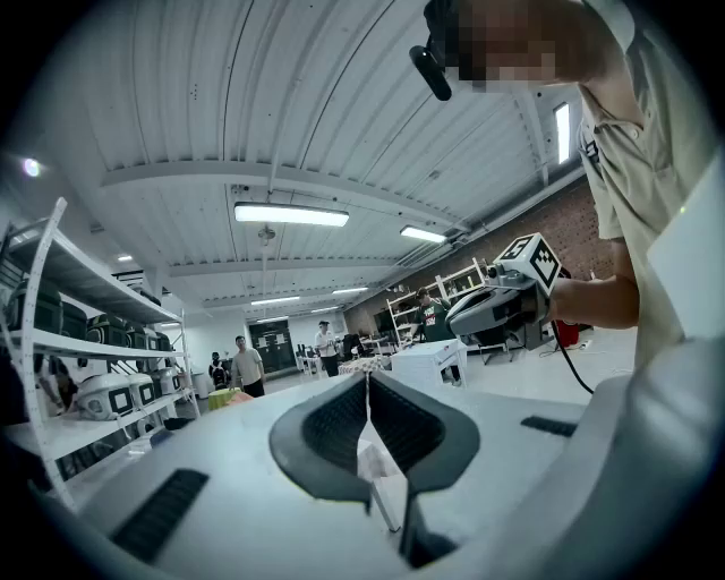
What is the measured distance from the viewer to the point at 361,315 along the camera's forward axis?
5.839m

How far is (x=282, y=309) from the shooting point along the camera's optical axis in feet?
16.618

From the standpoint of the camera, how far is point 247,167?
1.152 metres

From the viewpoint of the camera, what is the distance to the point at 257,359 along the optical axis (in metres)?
2.818

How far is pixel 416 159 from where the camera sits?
166.1 cm

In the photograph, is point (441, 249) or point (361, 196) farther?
point (441, 249)

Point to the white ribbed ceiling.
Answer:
(282, 103)

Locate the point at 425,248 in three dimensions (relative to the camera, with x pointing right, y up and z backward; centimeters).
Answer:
(155.8, 100.7, -413.3)

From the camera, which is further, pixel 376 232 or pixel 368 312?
pixel 368 312

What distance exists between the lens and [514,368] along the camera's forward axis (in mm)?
2019

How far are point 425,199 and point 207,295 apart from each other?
17.051ft

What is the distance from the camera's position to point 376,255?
422.3 centimetres

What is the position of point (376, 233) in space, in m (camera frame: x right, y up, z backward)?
(0.246, 1.043, -3.178)

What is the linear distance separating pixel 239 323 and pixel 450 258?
650.2 cm

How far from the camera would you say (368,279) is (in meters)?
5.303

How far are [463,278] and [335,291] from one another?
3.475 meters

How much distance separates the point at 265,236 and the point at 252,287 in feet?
9.069

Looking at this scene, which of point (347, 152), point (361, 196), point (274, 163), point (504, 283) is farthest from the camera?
point (361, 196)
